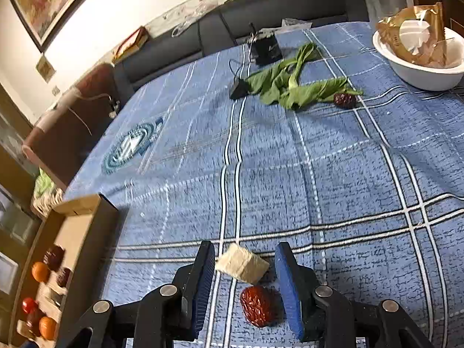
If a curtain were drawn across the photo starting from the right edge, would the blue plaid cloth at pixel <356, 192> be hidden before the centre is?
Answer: yes
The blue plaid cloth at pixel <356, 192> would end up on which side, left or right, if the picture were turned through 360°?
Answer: right
